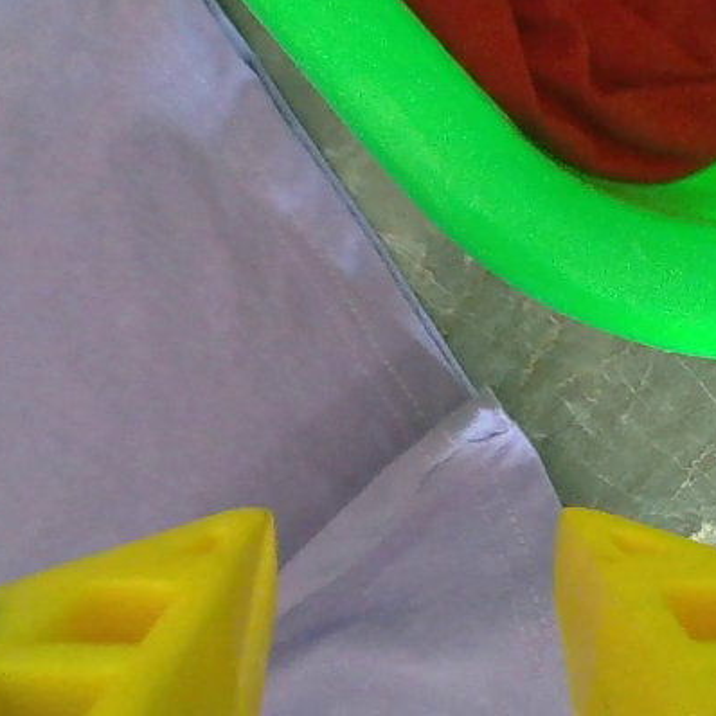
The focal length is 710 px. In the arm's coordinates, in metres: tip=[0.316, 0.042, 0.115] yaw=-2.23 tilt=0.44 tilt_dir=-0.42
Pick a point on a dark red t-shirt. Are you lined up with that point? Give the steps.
Dark red t-shirt: pixel (623, 13)
Spot straight below the gripper: (459, 395)
Error right in the picture ≈ 0.040 m
Error up in the picture ≈ 0.095 m
Picture right, in the arm's axes = (cos(yaw), sin(yaw)) = (cos(-2.23), sin(-2.23)) = (-0.612, -0.790)
Picture up, in the arm's axes = (-sin(yaw), cos(yaw)) = (0.790, -0.612)
Move = error right × picture right + error up × picture up = 0.040 × (-0.612, -0.790) + 0.095 × (0.790, -0.612) = (0.051, -0.090) m
New position = tip + move = (0.316, 0.042) + (0.051, -0.090) = (0.367, -0.048) m
Distance to move = √(0.051² + (-0.090)²) = 0.103 m
Lined up (within 0.02 m)? 0.103 ≥ 0.02, so no
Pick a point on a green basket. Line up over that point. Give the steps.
Green basket: pixel (427, 141)
Spot straight below the gripper: (459, 395)
Error right in the picture ≈ 0.001 m
Error up in the picture ≈ 0.054 m
Picture right, in the arm's axes = (cos(yaw), sin(yaw)) = (cos(-2.23), sin(-2.23)) = (-0.612, -0.790)
Picture up, in the arm's axes = (-sin(yaw), cos(yaw)) = (0.790, -0.612)
Move = error right × picture right + error up × picture up = 0.001 × (-0.612, -0.790) + 0.054 × (0.790, -0.612) = (0.042, -0.034) m
New position = tip + move = (0.316, 0.042) + (0.042, -0.034) = (0.358, 0.008) m
Distance to move = √(0.042² + (-0.034)²) = 0.054 m
Already lined up (within 0.02 m)? 0.054 ≥ 0.02, so no
